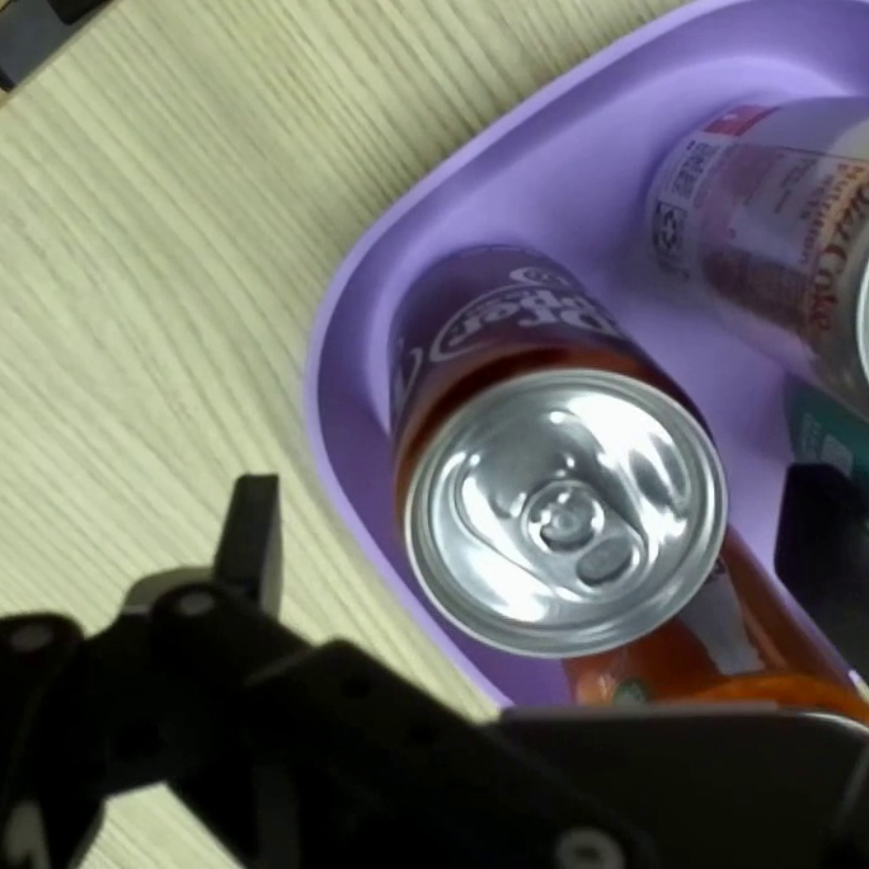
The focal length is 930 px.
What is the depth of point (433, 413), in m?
0.16
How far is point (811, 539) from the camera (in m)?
0.15
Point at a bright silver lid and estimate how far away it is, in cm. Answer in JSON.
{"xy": [565, 502], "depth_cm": 14.9}
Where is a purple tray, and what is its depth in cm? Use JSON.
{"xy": [785, 38], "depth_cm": 22.2}
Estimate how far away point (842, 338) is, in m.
0.15
